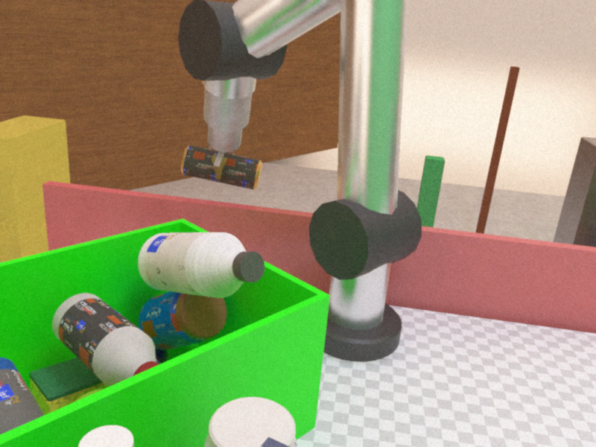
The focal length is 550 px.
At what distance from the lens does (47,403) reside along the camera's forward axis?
0.565 m

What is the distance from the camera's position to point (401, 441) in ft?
2.012

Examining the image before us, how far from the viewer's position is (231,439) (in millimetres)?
391

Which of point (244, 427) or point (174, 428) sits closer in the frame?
point (244, 427)

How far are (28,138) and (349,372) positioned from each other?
82.32 inches

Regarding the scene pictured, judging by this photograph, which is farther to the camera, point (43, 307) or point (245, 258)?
point (43, 307)

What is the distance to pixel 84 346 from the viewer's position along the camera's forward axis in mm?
530

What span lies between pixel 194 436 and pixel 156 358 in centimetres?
22.3

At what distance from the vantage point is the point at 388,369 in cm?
73.7

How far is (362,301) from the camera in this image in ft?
2.434

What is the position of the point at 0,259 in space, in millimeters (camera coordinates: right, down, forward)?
(-1303, 158, 2406)

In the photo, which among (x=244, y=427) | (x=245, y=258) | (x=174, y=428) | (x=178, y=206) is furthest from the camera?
(x=178, y=206)

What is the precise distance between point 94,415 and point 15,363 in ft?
0.903

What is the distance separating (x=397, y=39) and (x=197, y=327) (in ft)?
1.341

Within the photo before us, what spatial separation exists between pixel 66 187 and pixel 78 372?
1.336ft

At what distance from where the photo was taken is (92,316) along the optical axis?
21.68 inches

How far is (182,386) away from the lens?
448 millimetres

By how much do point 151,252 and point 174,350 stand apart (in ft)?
0.604

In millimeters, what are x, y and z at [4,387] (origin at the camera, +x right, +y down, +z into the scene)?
(-243, 136, 455)

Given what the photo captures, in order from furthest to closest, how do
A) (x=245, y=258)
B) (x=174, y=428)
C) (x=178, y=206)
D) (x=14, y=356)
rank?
(x=178, y=206) → (x=14, y=356) → (x=245, y=258) → (x=174, y=428)

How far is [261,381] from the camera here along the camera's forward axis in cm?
52.3

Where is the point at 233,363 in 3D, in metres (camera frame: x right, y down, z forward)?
(-0.057, 0.124, 0.486)

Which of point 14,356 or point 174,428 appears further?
point 14,356
